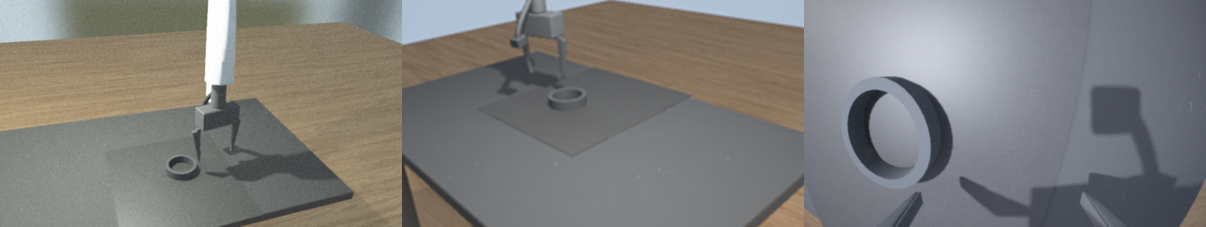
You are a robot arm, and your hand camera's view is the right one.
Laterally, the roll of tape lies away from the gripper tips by 0.134 metres to the left.
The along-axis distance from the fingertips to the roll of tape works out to 0.035 metres.
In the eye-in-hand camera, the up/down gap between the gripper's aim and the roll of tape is 0.025 metres up.
